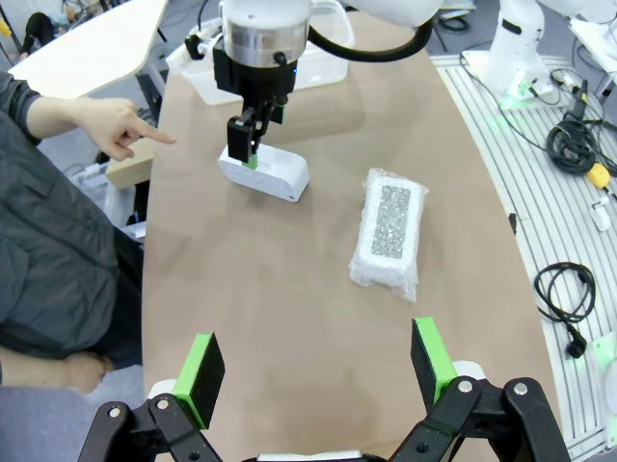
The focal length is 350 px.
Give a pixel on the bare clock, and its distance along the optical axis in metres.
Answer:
(265, 173), 0.499 metres

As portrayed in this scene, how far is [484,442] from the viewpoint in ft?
1.225

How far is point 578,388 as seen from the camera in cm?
48.7

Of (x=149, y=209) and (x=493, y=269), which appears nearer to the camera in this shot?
(x=493, y=269)

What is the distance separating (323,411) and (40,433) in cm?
184.6

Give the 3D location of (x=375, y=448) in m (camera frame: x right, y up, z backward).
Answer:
(0.082, -0.274, -0.392)

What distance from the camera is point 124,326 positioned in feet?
2.207

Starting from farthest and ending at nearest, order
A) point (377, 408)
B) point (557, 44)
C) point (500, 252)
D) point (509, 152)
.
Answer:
1. point (557, 44)
2. point (509, 152)
3. point (500, 252)
4. point (377, 408)

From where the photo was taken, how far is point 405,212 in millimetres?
464

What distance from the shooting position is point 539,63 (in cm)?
68.3

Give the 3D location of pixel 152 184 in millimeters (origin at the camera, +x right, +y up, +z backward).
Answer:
(-296, 98, -603)

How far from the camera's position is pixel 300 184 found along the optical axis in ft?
1.713

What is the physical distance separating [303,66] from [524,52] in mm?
545

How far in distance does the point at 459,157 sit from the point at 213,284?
1.494ft

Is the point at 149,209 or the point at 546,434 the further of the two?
the point at 149,209

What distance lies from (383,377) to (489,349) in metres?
0.155

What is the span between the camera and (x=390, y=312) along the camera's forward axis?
1.531 ft

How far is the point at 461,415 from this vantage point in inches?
3.27
